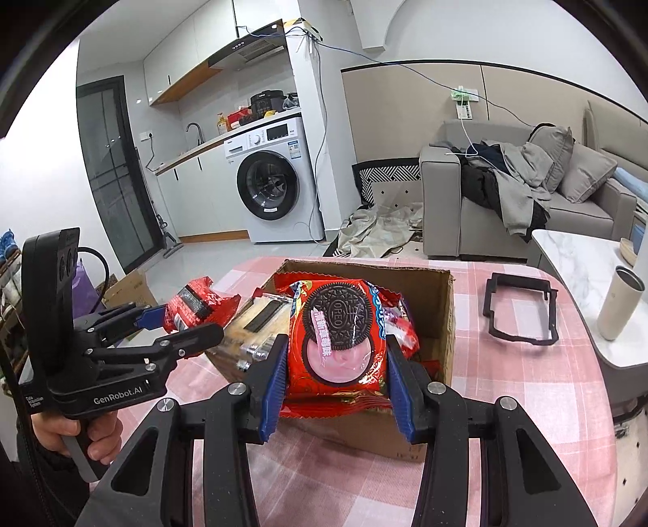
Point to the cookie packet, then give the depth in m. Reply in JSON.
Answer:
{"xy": [338, 337], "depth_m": 0.108}

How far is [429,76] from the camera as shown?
1357 millimetres

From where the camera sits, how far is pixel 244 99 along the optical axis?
189.7 centimetres

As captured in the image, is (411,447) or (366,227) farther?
(366,227)

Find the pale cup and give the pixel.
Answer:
(620, 302)

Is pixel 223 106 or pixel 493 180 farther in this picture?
pixel 223 106

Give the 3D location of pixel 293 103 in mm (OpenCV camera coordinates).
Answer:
(-318, -1325, 1502)

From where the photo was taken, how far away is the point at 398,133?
1.756 meters

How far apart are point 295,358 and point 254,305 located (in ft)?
0.530

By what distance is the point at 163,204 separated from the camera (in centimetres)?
241.5

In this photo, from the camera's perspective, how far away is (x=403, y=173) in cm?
193.6

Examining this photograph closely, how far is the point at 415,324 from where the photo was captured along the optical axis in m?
0.316

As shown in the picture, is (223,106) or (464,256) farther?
(223,106)

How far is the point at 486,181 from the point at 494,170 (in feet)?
0.463

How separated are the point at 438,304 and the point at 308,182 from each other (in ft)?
5.221

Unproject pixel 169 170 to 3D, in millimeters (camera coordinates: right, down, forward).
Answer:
(-1853, -1220, 2125)

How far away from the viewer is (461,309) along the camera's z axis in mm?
362

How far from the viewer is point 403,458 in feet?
0.621

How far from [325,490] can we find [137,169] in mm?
3273
